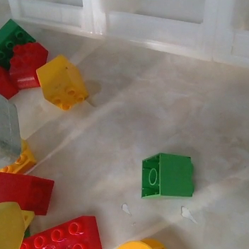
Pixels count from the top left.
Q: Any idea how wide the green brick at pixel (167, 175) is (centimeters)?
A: Close to 4.2 cm.
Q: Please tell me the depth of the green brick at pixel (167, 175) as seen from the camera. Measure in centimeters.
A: That's 20.7 cm.
